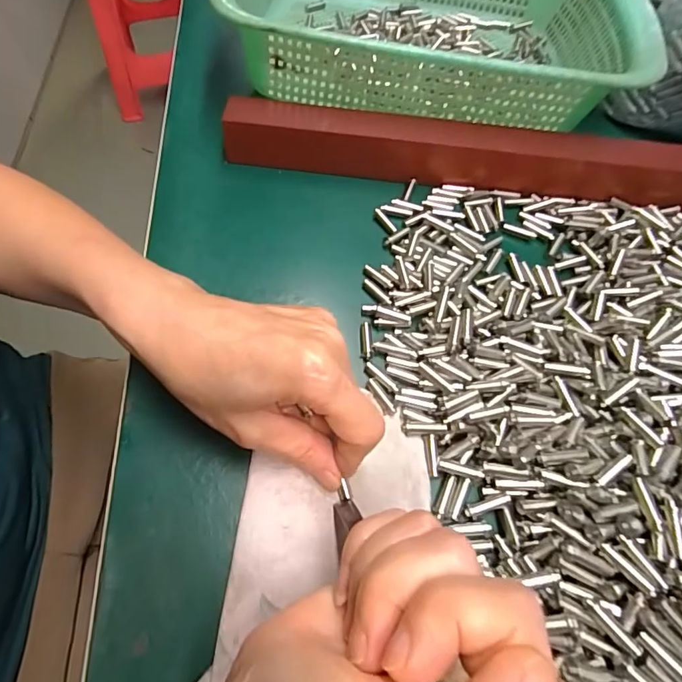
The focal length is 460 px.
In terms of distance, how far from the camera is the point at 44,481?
35.3 centimetres

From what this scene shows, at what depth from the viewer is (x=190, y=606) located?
0.202 m

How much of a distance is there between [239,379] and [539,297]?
0.621 ft

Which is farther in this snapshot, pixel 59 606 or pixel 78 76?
pixel 78 76

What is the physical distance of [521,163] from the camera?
11.82 inches

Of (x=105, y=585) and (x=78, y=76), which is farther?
(x=78, y=76)

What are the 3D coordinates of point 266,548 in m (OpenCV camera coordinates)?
(-0.034, 0.087, 0.211)

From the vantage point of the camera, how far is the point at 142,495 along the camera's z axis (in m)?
0.216

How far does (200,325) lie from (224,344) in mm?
15

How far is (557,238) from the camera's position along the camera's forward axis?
304mm

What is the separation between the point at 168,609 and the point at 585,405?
0.213 meters

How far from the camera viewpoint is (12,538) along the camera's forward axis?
1.011ft

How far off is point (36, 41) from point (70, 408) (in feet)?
4.592

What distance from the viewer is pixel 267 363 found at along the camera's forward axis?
0.183m

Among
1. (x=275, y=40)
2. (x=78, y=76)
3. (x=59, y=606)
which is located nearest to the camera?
(x=275, y=40)

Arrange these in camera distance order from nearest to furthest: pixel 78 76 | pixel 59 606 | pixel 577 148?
pixel 577 148
pixel 59 606
pixel 78 76

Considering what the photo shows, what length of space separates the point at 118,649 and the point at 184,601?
28 millimetres

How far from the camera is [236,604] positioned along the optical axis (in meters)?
0.202

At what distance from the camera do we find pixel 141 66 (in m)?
1.200

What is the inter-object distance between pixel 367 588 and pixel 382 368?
12.4 centimetres

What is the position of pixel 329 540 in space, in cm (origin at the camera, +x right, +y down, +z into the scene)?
(-0.7, 8.5, 21.7)

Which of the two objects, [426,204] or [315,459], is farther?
[426,204]

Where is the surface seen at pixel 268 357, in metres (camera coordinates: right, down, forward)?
(-0.030, 0.005, 0.183)
